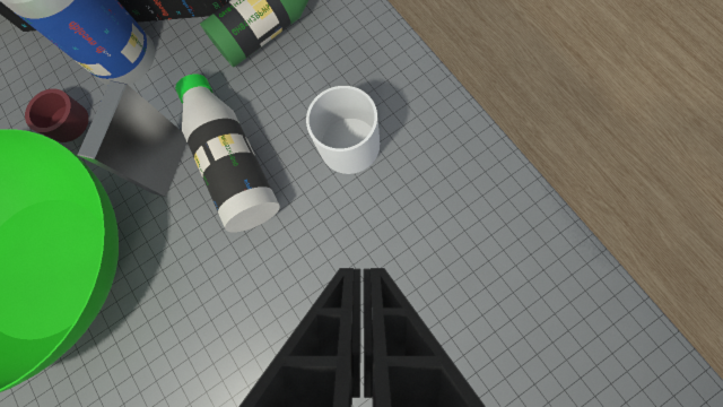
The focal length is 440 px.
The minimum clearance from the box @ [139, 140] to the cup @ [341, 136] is 5.0 inches.
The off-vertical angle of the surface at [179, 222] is 90°.
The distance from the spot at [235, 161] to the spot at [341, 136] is 4.0 inches.
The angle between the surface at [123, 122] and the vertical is 0°.
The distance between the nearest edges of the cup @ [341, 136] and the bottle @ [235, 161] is 2.0 inches.
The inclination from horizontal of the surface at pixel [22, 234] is 0°.
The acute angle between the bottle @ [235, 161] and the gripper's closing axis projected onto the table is 62°.
